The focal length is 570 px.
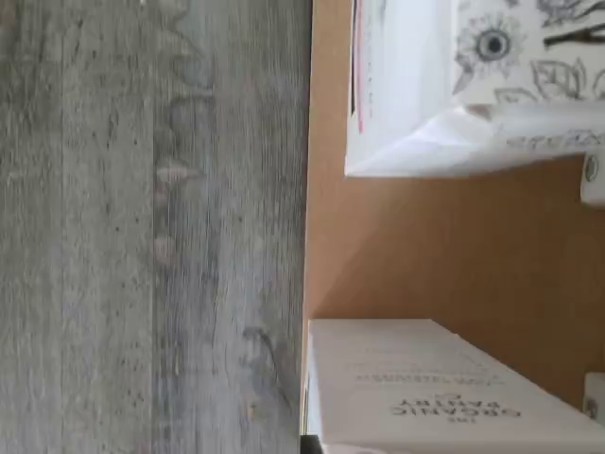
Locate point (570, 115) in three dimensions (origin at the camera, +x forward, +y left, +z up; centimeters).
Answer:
(11.8, -5.4, 2.5)

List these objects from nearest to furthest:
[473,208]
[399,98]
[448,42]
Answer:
[448,42], [399,98], [473,208]

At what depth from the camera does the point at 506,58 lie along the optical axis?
0.378ft

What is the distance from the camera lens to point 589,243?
0.989 feet

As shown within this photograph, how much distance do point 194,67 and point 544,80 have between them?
285 mm

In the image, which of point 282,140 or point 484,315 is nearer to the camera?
point 484,315

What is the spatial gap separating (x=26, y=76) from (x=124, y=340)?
173 mm

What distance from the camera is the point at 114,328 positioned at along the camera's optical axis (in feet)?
1.188

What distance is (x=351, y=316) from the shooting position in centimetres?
30.3

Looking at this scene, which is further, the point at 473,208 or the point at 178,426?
the point at 178,426

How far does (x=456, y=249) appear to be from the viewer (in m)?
0.301

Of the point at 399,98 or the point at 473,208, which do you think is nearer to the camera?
the point at 399,98

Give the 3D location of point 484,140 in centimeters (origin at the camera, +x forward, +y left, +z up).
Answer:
(13.6, -4.1, 2.3)

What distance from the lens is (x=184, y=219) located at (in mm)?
364

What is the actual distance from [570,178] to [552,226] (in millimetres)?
27

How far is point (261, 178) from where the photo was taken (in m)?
0.367

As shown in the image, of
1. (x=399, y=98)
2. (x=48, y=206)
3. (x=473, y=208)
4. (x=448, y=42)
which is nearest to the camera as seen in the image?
(x=448, y=42)

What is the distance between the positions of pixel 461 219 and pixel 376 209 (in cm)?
4.5

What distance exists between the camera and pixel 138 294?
363 mm

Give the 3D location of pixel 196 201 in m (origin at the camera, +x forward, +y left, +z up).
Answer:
(0.364, 0.073, 0.023)

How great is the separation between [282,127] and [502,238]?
154 millimetres

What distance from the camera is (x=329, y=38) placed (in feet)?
0.979
